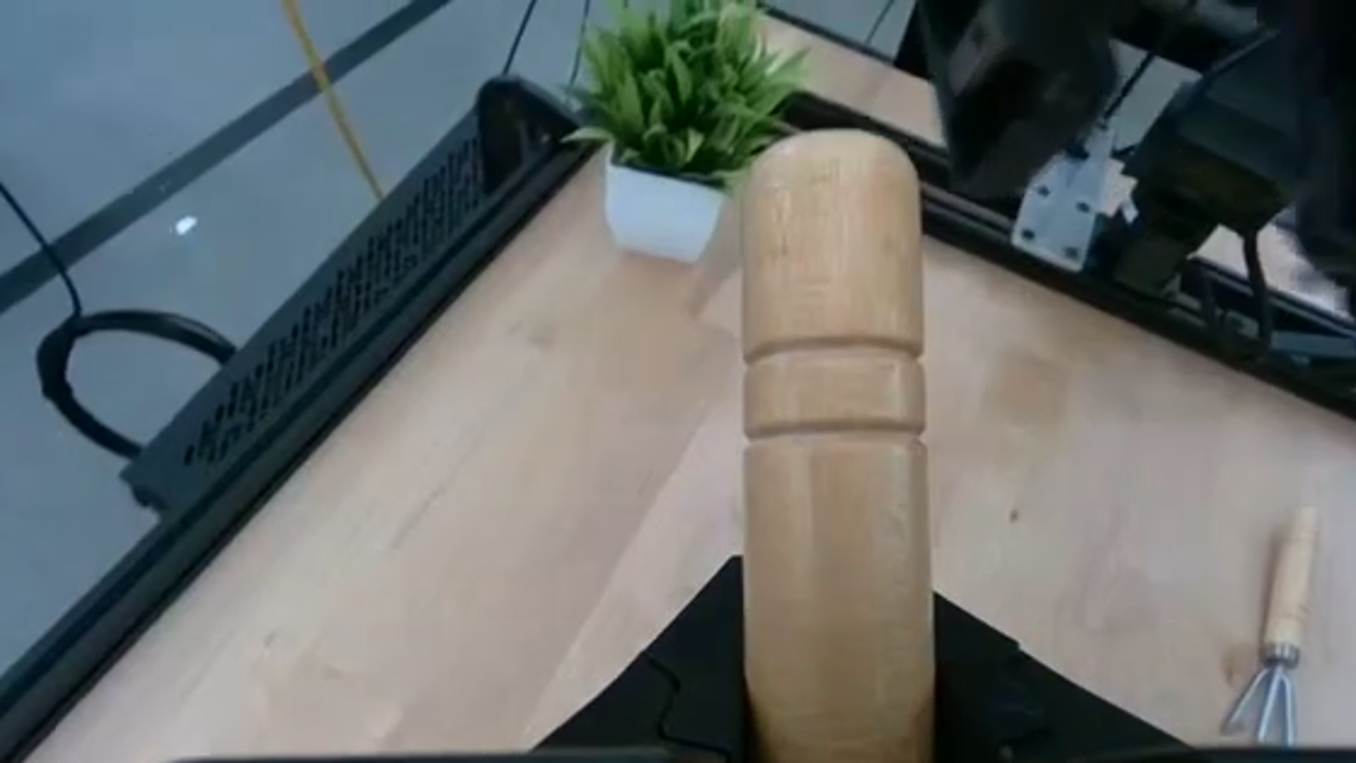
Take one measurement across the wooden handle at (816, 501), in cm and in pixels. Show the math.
Real span: about 1.4 cm
Endpoints: (747, 502), (926, 500)
Apparent span = sqrt((926 - 747)^2 + (502 - 500)^2) = 179 px
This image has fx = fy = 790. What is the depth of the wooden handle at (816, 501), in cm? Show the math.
Depth = focal length * real span / apparent span = 790 * 1.4 / 179 = 6.2 cm
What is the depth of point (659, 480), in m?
0.405
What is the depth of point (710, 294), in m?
0.480
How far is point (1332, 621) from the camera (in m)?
0.425
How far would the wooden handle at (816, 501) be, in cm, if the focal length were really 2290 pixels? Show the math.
Depth = focal length * real span / apparent span = 2290 * 1.4 / 179 = 17.9 cm
